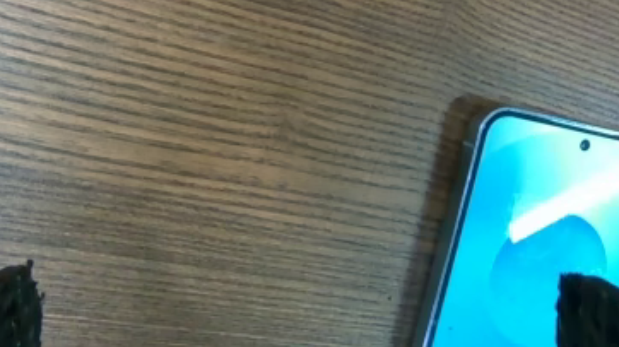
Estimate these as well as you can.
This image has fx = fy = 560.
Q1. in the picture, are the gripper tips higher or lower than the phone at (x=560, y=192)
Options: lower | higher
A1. lower

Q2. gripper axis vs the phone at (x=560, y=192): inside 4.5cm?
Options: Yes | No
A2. No

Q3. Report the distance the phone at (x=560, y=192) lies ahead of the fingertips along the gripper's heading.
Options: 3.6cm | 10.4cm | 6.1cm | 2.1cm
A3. 6.1cm

